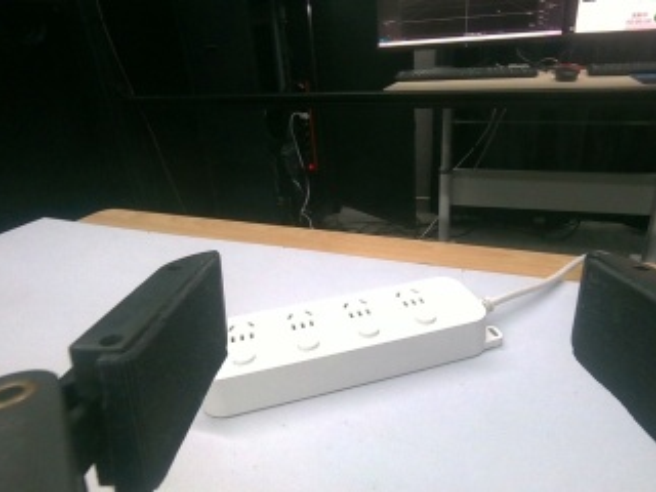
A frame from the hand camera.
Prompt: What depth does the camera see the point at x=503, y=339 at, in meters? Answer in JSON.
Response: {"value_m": 0.331}

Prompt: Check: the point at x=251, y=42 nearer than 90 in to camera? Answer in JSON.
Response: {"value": true}

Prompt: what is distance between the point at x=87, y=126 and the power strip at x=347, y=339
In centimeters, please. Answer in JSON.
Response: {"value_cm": 124.4}

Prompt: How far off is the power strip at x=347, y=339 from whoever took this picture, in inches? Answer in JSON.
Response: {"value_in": 11.6}

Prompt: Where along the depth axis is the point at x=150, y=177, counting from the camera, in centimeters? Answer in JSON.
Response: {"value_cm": 154.7}

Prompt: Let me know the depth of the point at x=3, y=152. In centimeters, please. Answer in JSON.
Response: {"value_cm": 103.7}

